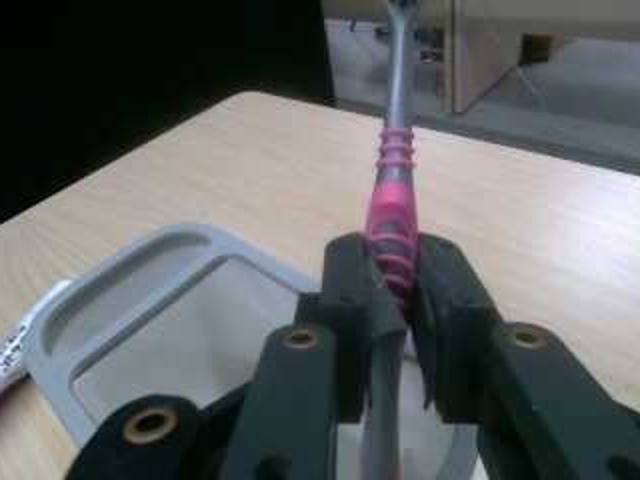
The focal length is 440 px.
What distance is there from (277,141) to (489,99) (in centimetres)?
160.1

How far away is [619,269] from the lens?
10.21 inches

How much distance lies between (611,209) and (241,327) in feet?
0.90

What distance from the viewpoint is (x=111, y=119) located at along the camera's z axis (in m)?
0.87

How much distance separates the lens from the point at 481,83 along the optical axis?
5.816 ft

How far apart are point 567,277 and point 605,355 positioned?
5.7 centimetres

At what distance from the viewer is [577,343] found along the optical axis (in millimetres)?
230

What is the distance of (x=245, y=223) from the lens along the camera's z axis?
37.0 cm

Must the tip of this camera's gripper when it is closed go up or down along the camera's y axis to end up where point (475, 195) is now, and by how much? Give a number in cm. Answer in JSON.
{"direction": "up", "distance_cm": 4.2}

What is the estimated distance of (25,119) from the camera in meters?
0.76

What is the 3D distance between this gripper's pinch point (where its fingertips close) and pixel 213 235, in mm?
89

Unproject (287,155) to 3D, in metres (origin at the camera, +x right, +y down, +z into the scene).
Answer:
(-0.033, -0.086, 0.441)

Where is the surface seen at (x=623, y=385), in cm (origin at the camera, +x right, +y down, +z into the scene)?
(15.2, 7.3, 20.8)

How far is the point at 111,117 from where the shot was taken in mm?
869

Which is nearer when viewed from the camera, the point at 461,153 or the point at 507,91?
the point at 461,153

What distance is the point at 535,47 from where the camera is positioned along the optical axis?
1.94m

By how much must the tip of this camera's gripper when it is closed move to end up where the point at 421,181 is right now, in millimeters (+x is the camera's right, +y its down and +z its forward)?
(71, -57, 255)

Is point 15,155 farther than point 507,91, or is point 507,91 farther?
point 507,91

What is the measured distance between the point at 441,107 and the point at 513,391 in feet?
6.28

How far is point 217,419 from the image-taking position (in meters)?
0.07

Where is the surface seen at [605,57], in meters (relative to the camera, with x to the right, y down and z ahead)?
(1.289, -0.829, 1.873)

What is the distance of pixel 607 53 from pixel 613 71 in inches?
7.86

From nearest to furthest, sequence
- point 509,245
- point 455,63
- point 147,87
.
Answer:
point 509,245 < point 147,87 < point 455,63

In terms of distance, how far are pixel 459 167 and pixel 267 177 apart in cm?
17.7

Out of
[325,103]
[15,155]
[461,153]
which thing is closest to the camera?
[461,153]

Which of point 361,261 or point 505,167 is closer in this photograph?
point 361,261

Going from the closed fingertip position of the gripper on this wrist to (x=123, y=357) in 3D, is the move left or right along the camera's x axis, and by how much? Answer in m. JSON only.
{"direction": "left", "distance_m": 0.083}
